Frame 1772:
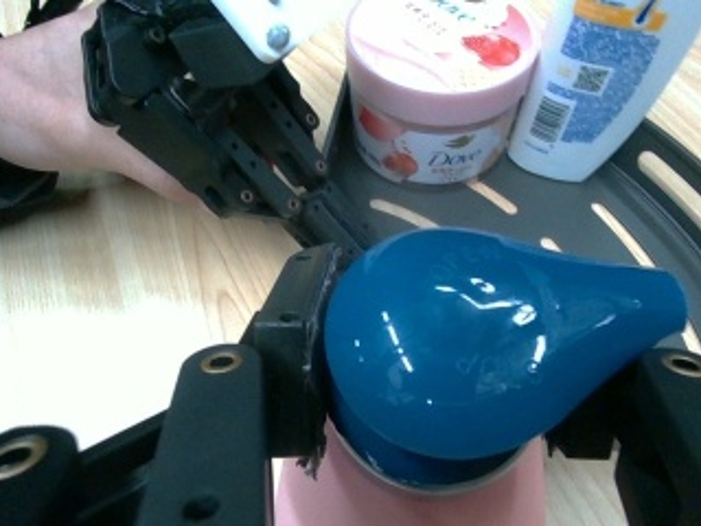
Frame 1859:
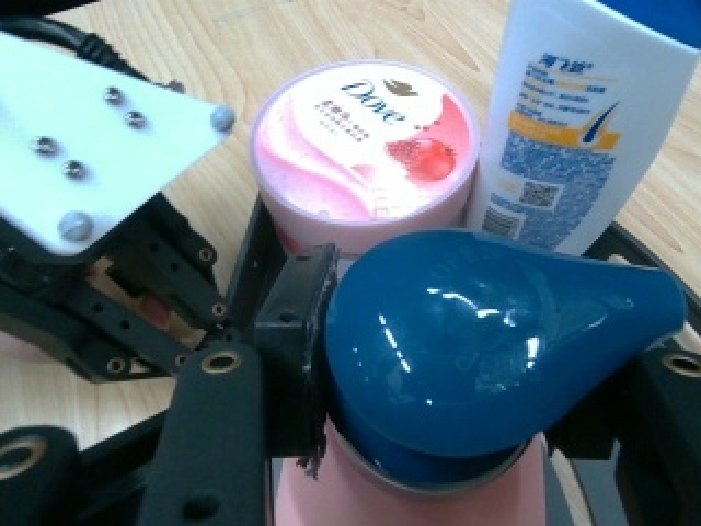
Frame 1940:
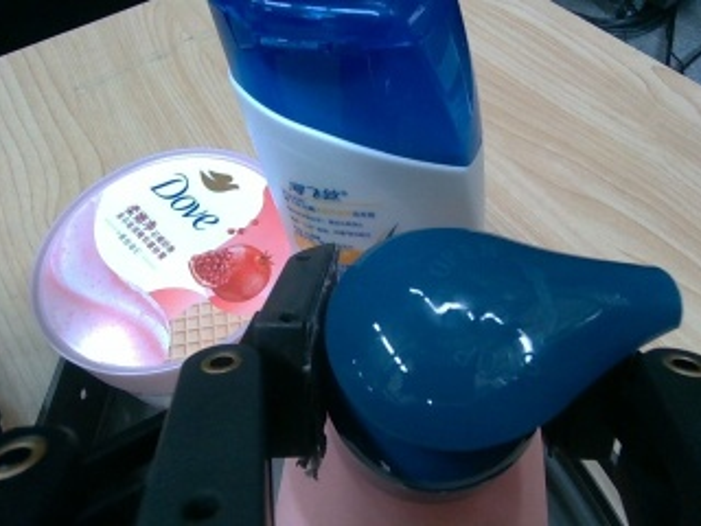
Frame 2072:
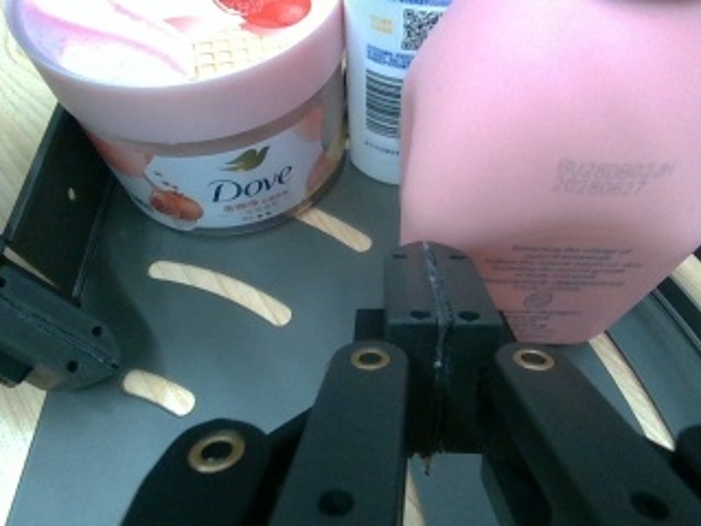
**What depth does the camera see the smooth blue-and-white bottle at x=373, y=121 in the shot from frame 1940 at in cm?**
The depth is 9.2 cm.

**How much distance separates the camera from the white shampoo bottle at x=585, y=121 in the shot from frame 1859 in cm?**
The depth is 14.3 cm.

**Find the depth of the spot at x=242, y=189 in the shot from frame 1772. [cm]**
Somewhere near 20.0 cm.

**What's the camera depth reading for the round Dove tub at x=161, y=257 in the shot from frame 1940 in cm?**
Around 17.1 cm.

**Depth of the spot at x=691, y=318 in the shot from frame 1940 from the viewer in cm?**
21.3 cm or so.

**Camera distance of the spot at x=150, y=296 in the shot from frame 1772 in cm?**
Roughly 24.5 cm from the viewpoint.

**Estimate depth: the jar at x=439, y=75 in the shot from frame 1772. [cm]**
That's 21.4 cm.

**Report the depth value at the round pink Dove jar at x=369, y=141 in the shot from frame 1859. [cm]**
Close to 19.5 cm.

